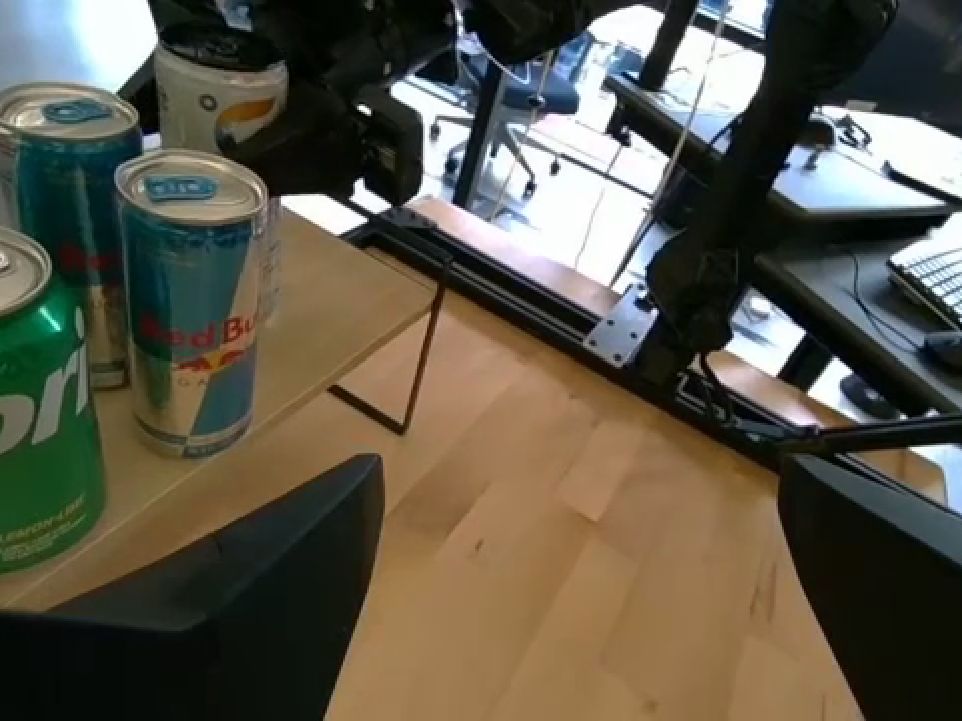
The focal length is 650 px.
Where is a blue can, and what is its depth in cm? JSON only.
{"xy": [193, 197], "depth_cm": 24.2}
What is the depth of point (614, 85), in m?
1.140
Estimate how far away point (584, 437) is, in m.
0.627
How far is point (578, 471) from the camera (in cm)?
59.2
